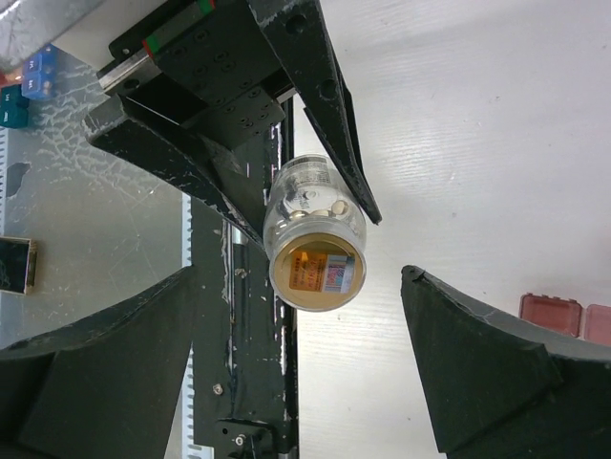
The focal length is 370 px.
How far are the tips of the gripper jaws from the red box @ (557, 315) (cm)?
Estimated at 22.6 cm.
